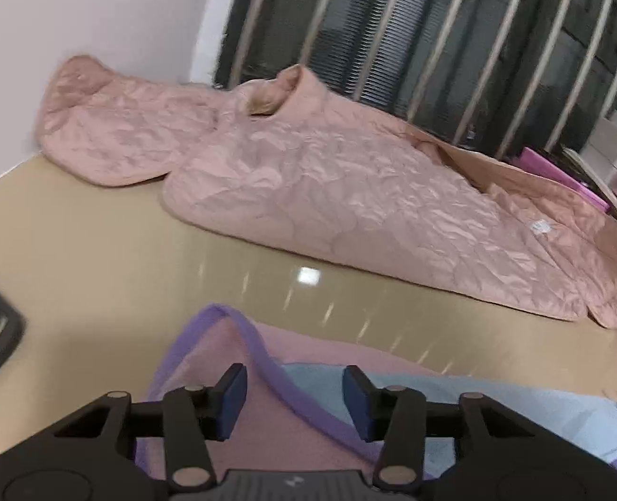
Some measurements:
nearer the camera? the surface at (x=366, y=265) or the surface at (x=292, y=106)
Answer in a sentence.
Of the surface at (x=366, y=265) and the surface at (x=292, y=106), the one in front from the camera's view is the surface at (x=366, y=265).
how far past the beige counter at (x=108, y=259) is the surface at (x=532, y=273), depth-wise
A rough figure will do. Answer in a sentence. If it isn't there, say "unknown".
The surface at (x=532, y=273) is more remote from the camera than the beige counter at (x=108, y=259) by 19 centimetres.
